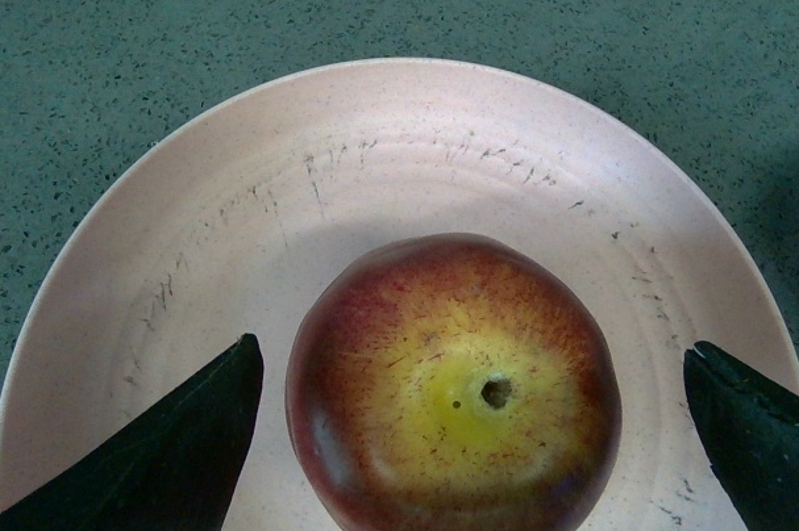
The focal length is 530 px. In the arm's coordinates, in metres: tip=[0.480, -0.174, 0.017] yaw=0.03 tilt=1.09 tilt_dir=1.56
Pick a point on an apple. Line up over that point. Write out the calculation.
Apple: pixel (454, 396)
Going straight down, the gripper lands at: (466, 357)
Error right in the picture ≈ -0.003 m
Error up in the picture ≈ -0.008 m
Picture right, in the arm's axes = (cos(yaw), sin(yaw)) = (cos(0.03), sin(0.03)) = (1.000, 0.030)
Picture up, in the arm's axes = (-sin(yaw), cos(yaw)) = (-0.030, 1.000)
Move = error right × picture right + error up × picture up = -0.003 × (1.000, 0.030) + (-0.008) × (-0.030, 1.000) = (-0.003, -0.008) m
Goal = tip + move = (0.480, -0.174) + (-0.003, -0.008) = (0.477, -0.182) m
Length of the move = √((-0.003)² + (-0.008)²) = 0.009 m
Already lined up (within 0.02 m)? 0.009 < 0.02, so yes
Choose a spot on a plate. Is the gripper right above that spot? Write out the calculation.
Plate: pixel (329, 163)
Going straight down, the gripper lands at: (466, 357)
Error right in the picture ≈ -0.039 m
Error up in the picture ≈ 0.095 m
Picture right, in the arm's axes = (cos(yaw), sin(yaw)) = (cos(0.03), sin(0.03)) = (1.000, 0.030)
Picture up, in the arm's axes = (-sin(yaw), cos(yaw)) = (-0.030, 1.000)
Move = error right × picture right + error up × picture up = -0.039 × (1.000, 0.030) + 0.095 × (-0.030, 1.000) = (-0.042, 0.094) m
Goal = tip + move = (0.480, -0.174) + (-0.042, 0.094) = (0.438, -0.080) m
Length of the move = √((-0.042)² + 0.094²) = 0.103 m
Lined up (within 0.02 m)? 0.103 ≥ 0.02, so no
